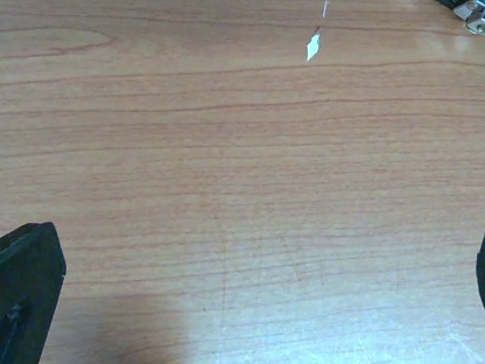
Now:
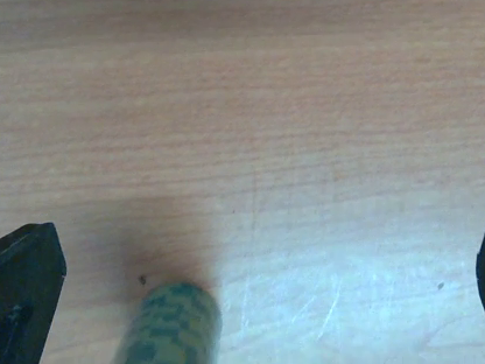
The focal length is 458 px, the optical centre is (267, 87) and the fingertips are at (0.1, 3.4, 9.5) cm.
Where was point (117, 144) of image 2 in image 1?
[99, 243]
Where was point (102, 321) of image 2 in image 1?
out of view
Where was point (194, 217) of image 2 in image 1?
[167, 314]
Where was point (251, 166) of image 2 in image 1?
[221, 266]
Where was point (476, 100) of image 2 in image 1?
[428, 208]
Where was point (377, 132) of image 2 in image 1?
[338, 236]
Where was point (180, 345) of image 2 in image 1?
out of view
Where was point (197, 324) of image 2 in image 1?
out of view
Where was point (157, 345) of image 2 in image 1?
out of view
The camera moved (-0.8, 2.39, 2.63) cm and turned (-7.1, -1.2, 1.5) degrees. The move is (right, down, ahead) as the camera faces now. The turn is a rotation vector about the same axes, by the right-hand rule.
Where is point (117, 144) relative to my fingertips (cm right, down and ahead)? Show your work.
Match in image 1: (99, 243)
Lens distortion: small
Corrected for the turn = (99, 243) rotated by (7.1, 1.2, -1.5) degrees = (118, 185)
Parallax in y = 185 − 144 = 41 px
Pixels from centre = 185 − 87 = 98 px
Depth = (focal length × move down − pixels from centre × move ahead) / parallax = (458 × 2.39 − 98 × 2.63) / 41 = (1094.62 − 257.74) / 41 = 836.88 / 41 = 20.4 cm
Right of the camera = (x − centre x) × depth / focal length = (117 − 267) × 20.4 / 458 = -6.7 cm
Down from the camera = (y − centre y) × depth / focal length = (144 − 87) × 20.4 / 458 = 2.5 cm
Offset = (right, down, depth) − fingertips = (-6.7, 2.5, 20.4) − (0.1, 3.4, 9.5) = (-6.8, -0.9, 10.9) cm
Between the fingers? no
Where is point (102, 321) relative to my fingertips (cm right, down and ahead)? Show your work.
Match in image 1: out of view, so can't triangulate
Depth by eye ≈ 19.9 cm
Right of the camera ≈ -7.3 cm
Down from the camera ≈ 10.3 cm
Offset = (right, down, depth) − fingertips = (-7.3, 10.3, 19.9) − (0.1, 3.4, 9.5) = (-7.4, 6.9, 10.4) cm
Between the fingers? no
